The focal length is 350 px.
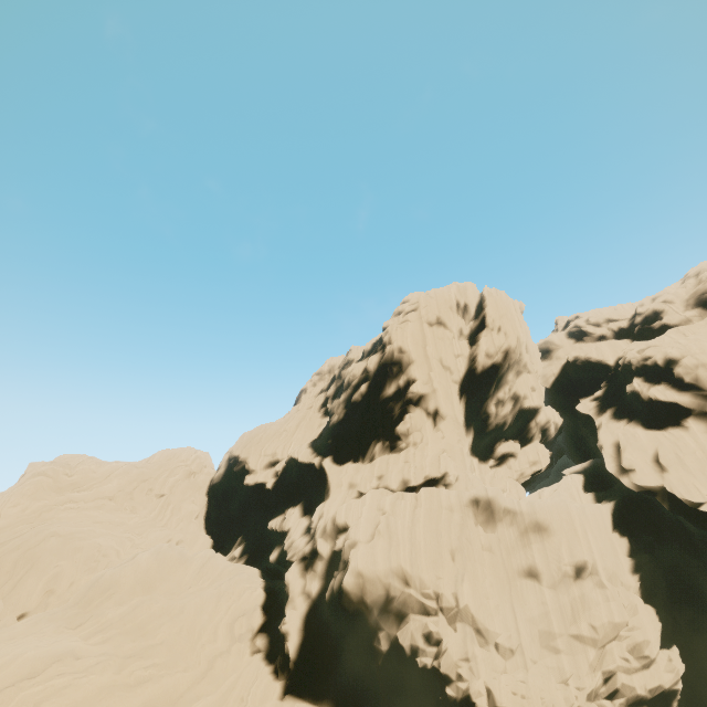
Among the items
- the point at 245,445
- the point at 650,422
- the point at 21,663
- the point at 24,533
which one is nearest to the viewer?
the point at 21,663

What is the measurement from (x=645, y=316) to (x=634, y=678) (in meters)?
36.6

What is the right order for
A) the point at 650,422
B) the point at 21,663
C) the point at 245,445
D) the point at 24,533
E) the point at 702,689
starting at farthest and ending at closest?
the point at 245,445 → the point at 24,533 → the point at 650,422 → the point at 21,663 → the point at 702,689

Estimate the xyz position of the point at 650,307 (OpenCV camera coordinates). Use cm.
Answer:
(3432, -531, 4091)

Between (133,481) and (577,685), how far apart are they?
152 feet

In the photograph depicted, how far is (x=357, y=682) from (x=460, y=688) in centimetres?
684

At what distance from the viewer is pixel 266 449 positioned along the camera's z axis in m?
43.1

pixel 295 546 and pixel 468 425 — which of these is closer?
pixel 295 546

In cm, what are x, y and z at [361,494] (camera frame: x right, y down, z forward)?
(65, 1112, 2791)

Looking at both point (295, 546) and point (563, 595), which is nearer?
point (563, 595)

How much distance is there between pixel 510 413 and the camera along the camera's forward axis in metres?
36.7

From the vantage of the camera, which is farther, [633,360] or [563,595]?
[633,360]

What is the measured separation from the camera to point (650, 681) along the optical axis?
18.2 meters

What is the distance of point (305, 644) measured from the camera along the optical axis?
23.0m

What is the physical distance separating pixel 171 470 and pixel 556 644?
45.1 metres

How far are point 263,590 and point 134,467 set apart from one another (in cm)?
2611

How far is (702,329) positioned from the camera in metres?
32.6

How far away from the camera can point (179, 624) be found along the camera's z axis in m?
25.9

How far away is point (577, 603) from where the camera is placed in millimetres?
20438

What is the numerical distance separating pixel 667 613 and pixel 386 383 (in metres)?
22.6

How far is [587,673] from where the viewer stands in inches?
744

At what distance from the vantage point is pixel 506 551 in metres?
22.7

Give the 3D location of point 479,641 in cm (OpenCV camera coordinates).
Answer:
(703, 1599, 1964)
